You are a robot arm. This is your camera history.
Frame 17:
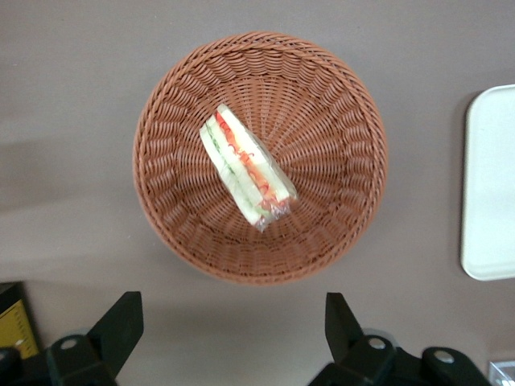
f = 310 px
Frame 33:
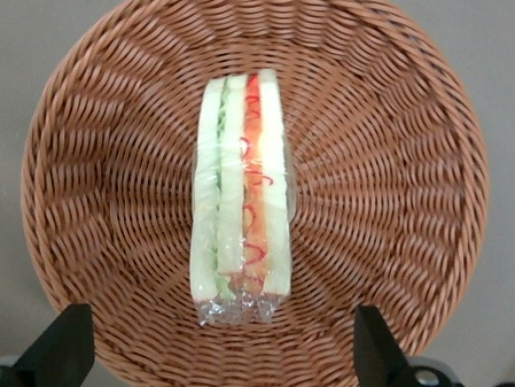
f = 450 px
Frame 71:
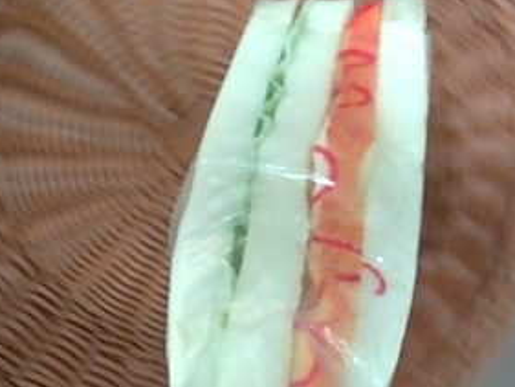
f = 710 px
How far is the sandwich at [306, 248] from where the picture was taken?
0.149 metres

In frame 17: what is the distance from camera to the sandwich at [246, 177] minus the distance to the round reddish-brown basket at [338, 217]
-0.092 metres

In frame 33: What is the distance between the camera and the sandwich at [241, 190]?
0.232 metres

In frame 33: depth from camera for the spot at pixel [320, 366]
0.315 metres

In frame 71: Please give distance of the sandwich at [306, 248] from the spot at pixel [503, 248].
0.153 metres

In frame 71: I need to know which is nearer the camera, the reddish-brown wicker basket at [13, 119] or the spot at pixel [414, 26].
the spot at pixel [414, 26]

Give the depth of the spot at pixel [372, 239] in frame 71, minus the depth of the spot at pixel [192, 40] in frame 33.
-0.144 metres

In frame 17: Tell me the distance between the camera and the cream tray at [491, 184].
0.418 metres

